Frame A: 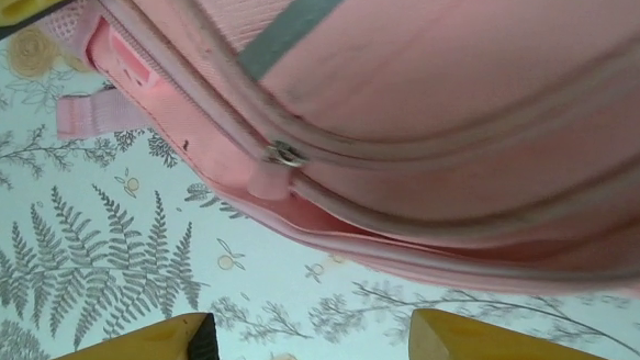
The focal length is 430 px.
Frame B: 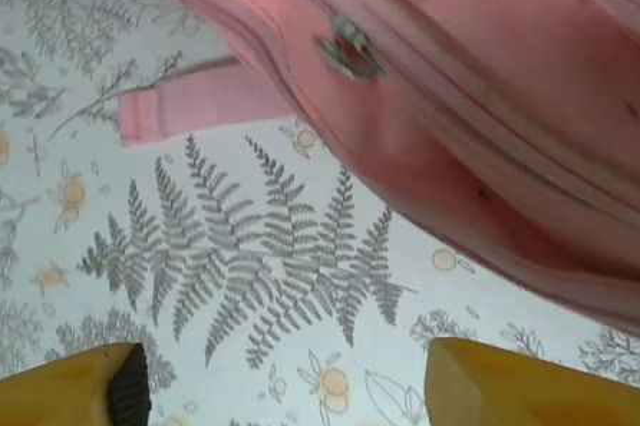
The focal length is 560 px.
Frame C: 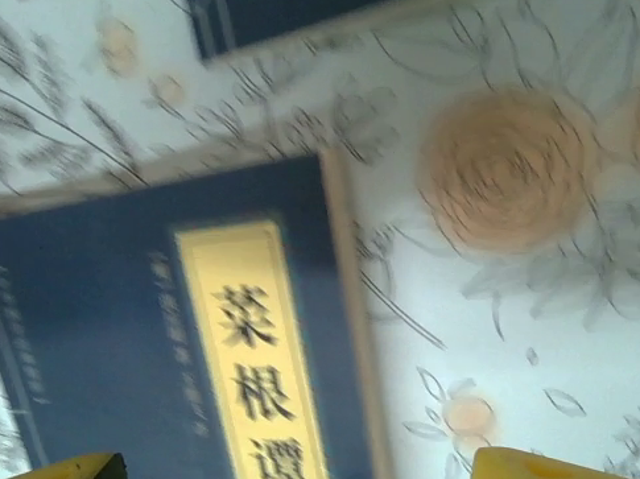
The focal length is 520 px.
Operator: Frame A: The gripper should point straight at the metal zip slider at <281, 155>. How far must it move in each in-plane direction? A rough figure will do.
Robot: 8 mm to the left, 22 mm up.
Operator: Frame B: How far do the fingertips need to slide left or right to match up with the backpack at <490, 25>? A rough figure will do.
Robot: 46 mm to the right.
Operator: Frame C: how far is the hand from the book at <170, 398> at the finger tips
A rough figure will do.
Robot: Approximately 73 mm.
